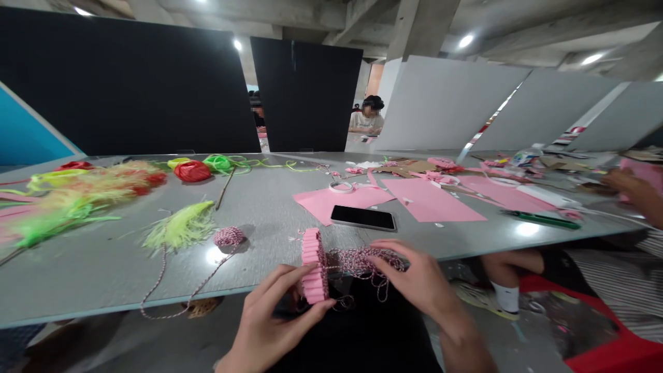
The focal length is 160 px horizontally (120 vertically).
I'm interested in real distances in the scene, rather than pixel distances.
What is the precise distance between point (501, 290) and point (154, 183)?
177.2 centimetres

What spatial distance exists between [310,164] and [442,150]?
3.724ft

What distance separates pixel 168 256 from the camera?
330mm

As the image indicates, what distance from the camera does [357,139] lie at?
5.098 ft

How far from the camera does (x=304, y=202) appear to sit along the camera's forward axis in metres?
0.518

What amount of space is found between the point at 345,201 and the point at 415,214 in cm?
21.5

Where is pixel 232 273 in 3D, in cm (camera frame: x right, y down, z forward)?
(-16.9, 21.4, 30.0)

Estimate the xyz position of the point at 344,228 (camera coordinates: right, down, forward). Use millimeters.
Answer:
(51, 146, 416)

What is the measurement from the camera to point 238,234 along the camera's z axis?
348 millimetres

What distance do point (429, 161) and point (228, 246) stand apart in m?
1.020

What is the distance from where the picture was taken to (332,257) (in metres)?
0.333

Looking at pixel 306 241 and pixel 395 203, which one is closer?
pixel 306 241

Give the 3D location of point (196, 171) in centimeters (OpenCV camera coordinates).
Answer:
(-48.6, -7.5, 61.9)

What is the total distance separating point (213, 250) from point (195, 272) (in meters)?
0.057

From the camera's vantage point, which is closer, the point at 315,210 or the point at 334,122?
the point at 315,210

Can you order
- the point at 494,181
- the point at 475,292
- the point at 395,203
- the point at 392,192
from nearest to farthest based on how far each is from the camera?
1. the point at 395,203
2. the point at 392,192
3. the point at 494,181
4. the point at 475,292

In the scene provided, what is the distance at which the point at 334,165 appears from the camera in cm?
83.8

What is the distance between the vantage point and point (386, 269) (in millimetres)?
256

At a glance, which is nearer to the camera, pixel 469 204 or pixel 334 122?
pixel 469 204

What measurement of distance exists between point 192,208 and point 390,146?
1.271 metres

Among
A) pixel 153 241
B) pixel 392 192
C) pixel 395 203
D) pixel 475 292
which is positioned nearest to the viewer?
pixel 153 241

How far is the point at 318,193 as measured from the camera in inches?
22.52

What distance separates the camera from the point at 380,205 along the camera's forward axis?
0.520m
